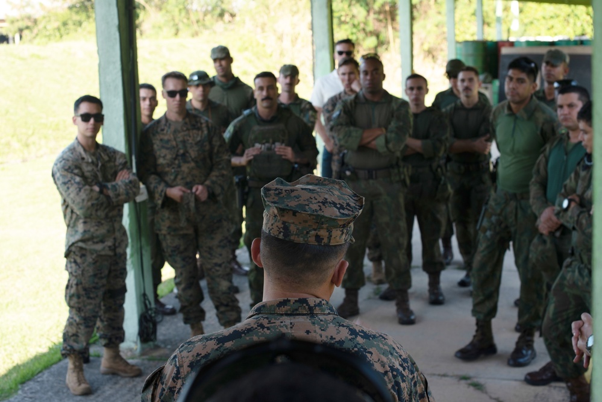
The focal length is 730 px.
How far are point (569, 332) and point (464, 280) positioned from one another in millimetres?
3073

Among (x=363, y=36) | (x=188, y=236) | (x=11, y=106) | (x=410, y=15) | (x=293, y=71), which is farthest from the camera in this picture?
(x=363, y=36)

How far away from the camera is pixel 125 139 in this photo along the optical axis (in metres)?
5.07

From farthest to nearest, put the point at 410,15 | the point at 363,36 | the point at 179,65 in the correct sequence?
1. the point at 363,36
2. the point at 179,65
3. the point at 410,15

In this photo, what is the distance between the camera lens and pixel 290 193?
6.09ft

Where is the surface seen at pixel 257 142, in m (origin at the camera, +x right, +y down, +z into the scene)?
(-0.36, -0.49, 6.07)

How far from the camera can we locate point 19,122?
18.0m

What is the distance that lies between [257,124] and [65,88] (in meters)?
15.3

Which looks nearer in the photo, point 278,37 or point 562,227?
point 562,227

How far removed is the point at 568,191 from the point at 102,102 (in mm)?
3022

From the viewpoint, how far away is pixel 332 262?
72.3 inches

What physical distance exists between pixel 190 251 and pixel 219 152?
30.2 inches

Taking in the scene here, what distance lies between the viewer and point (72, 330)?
4.61 m

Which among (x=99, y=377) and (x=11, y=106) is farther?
(x=11, y=106)

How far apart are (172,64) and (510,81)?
17.8 metres

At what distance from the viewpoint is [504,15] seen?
3166 centimetres

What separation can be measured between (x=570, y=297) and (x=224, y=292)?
2460 mm

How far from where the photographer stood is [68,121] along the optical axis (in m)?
18.6

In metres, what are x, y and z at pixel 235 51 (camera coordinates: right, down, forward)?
(-2.19, -5.02, 24.44)

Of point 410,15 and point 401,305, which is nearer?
point 401,305

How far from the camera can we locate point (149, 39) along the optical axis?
25656 mm

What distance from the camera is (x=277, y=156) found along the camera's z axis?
19.7 ft

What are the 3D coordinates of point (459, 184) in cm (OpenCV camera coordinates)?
(152, -16, 696)
